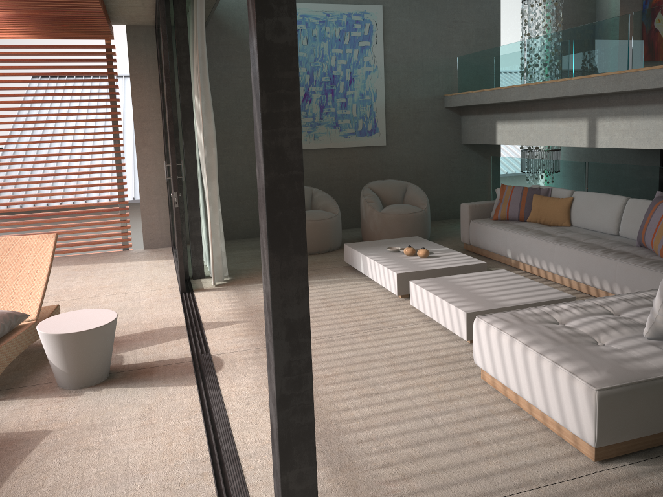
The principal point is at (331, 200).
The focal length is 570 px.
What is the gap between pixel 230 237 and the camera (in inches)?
320

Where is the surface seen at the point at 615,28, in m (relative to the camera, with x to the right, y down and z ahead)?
(2.90, -1.76, 5.84)

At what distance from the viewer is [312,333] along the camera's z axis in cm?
430

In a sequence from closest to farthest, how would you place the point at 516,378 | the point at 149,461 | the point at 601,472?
1. the point at 601,472
2. the point at 149,461
3. the point at 516,378

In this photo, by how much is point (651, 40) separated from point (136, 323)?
535cm

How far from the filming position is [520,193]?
21.3 ft

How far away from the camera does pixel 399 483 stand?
2.47 meters

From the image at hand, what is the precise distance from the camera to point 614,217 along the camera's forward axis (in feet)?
18.1

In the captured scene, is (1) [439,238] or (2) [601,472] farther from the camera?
(1) [439,238]

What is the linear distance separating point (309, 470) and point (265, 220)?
32.5 inches

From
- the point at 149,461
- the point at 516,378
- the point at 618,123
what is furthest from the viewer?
the point at 618,123

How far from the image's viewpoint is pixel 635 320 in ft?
10.6

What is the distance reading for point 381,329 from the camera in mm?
4328

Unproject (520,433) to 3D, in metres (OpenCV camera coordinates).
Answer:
(0.93, 1.15, 2.82)

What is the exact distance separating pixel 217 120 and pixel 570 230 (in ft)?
15.5

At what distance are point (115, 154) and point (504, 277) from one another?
5354 mm

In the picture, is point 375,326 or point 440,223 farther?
point 440,223

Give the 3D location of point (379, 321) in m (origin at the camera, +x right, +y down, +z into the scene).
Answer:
(0.38, 0.95, 4.52)

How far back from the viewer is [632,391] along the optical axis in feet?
8.21

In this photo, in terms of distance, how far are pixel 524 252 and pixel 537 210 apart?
0.75 meters

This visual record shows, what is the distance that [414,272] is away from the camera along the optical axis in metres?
5.03

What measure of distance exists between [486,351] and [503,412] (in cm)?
35

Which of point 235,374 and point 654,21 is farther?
point 654,21
